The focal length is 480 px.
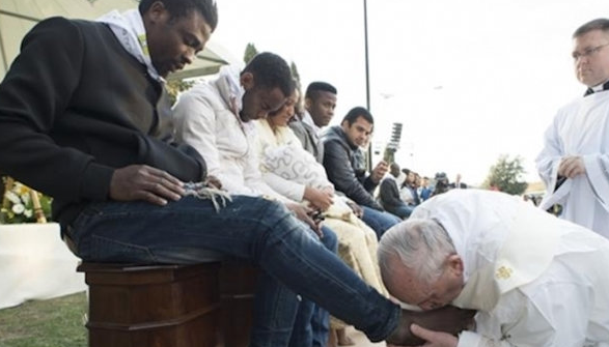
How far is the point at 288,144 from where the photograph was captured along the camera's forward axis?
2.76m

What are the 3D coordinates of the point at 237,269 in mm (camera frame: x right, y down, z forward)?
(-262, 378, 1878)

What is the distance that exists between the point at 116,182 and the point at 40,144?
0.70 ft

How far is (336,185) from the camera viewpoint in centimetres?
375

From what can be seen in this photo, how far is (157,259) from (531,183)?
2591 inches

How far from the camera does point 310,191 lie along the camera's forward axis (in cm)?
251

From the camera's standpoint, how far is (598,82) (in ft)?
8.16

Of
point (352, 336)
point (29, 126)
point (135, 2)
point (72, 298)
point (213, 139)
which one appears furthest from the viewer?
point (135, 2)

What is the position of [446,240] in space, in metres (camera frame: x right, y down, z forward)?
(0.38, 0.18, 1.24)

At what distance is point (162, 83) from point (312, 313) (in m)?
1.12

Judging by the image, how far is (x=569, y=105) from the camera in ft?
8.88

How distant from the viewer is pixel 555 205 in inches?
102

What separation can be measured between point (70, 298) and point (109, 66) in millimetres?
3639

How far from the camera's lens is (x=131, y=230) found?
143cm

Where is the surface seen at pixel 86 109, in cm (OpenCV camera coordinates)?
(-68, -20, 154)

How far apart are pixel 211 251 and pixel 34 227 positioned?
3.70 m

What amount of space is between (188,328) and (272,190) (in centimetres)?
110

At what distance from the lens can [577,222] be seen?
8.05 feet

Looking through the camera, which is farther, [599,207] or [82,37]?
[599,207]

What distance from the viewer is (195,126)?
2.09 m

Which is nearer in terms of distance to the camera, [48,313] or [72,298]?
[48,313]

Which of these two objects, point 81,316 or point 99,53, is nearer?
point 99,53

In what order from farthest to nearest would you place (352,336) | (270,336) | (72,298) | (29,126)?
(72,298)
(352,336)
(270,336)
(29,126)
